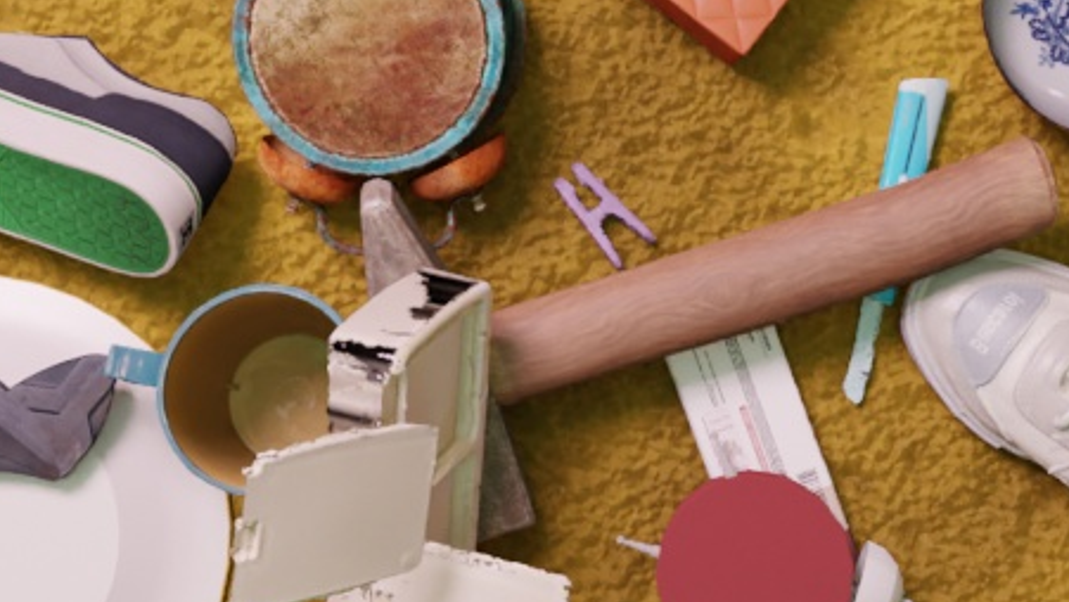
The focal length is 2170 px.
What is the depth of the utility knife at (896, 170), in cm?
98.1
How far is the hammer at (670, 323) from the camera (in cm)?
92.7
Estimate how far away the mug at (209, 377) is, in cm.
90.7
